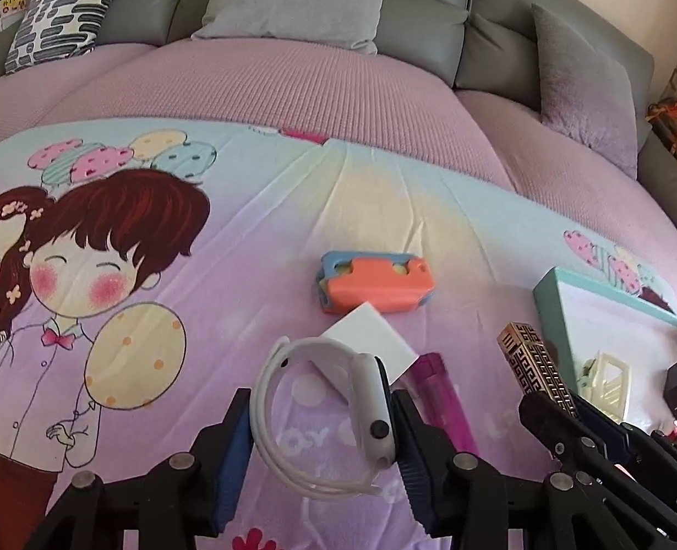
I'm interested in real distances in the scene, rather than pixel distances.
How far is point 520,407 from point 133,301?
0.723 feet

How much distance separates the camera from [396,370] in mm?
162

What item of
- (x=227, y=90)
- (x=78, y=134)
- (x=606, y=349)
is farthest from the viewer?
(x=227, y=90)

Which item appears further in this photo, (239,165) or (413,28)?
(413,28)

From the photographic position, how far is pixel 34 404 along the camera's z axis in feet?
0.394

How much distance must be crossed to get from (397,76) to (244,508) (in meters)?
0.670

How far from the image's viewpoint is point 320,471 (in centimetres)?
14.2

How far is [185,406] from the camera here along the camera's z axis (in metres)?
0.147

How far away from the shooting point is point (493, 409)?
18.0cm

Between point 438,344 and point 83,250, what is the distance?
244mm

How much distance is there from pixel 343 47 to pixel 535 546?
789 mm

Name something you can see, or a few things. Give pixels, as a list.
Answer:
- white smartwatch (349,418)

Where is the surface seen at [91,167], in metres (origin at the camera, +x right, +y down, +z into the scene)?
(-0.219, -0.105, 0.235)

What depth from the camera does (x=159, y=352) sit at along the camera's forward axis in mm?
161

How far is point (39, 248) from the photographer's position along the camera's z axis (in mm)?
174

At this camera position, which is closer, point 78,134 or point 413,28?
point 78,134

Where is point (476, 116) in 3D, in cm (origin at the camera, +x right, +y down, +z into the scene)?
(30.2, -35.0, 63.8)

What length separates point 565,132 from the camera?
24.99 inches
